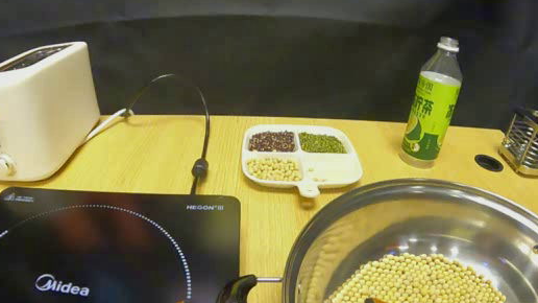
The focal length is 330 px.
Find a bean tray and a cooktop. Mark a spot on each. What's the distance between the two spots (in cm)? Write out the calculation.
Bean tray: at (302, 157), depth ≈ 41.5 cm
Cooktop: at (83, 277), depth ≈ 19.3 cm
Gap in the image plane ≈ 19.3 cm
Depth gap = 41.5 - 19.3 = 22.2 cm
Straight-line distance = √(gap in the image plane² + depth gap²) = √(19.3² + 22.2²) = 29.4 cm
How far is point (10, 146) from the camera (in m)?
0.295
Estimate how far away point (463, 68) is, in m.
0.619
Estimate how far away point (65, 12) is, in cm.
46.9
